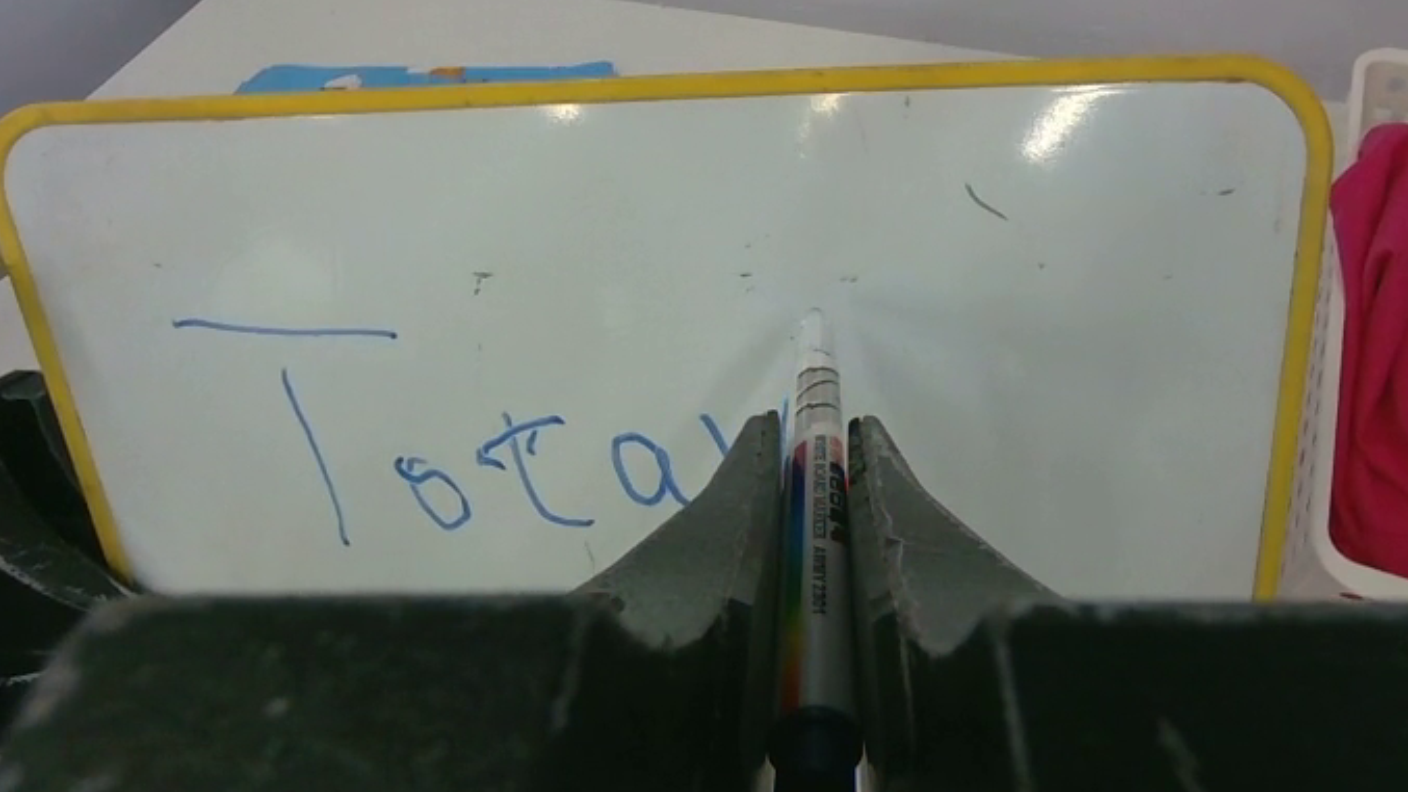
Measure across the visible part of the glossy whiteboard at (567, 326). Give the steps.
Physical size: about 34.5 cm
Edges: (31, 323), (1285, 331)
Apparent size = sqrt((1285 - 31)^2 + (331 - 323)^2) = 1254 px
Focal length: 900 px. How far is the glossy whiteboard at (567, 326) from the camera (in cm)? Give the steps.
Distance = focal length * physical size / apparent size = 900 * 34.5 / 1254 = 24.8 cm
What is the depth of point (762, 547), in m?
0.092
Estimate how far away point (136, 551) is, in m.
0.282
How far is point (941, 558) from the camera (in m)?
0.087
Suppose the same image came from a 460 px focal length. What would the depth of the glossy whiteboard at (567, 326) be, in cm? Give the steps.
Distance = focal length * physical size / apparent size = 460 * 34.5 / 1254 = 12.7 cm
